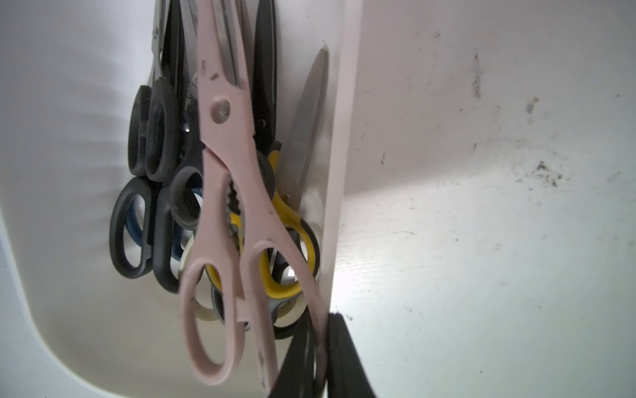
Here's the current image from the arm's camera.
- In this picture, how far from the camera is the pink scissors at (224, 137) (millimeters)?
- 88 mm
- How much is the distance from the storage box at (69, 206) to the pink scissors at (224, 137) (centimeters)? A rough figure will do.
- 12 cm
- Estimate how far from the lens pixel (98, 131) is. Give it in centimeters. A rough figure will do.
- 14 cm
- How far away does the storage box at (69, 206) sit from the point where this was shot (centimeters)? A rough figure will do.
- 13 cm
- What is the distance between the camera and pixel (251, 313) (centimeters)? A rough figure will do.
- 9 cm
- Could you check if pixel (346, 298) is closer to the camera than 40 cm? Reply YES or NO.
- YES
